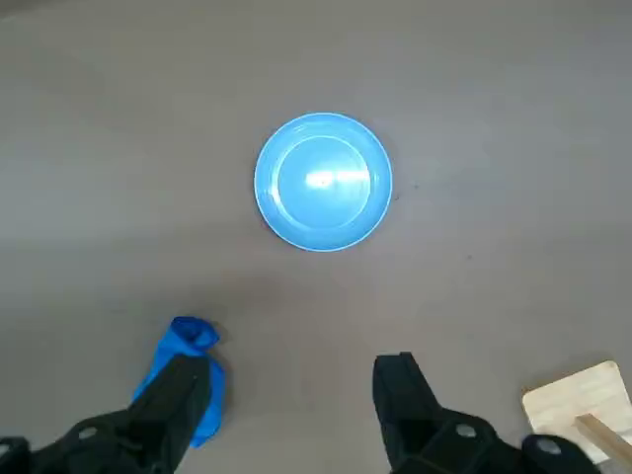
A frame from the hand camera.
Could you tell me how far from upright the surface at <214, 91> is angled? Approx. 90 deg
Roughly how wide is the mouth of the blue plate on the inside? Approx. 186 mm
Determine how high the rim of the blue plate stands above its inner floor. Approx. 16 mm
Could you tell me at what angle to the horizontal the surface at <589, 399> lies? Approx. 1 deg
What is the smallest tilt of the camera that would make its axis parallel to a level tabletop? Approx. 84 deg
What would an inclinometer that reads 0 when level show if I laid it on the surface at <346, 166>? Approx. 1 deg
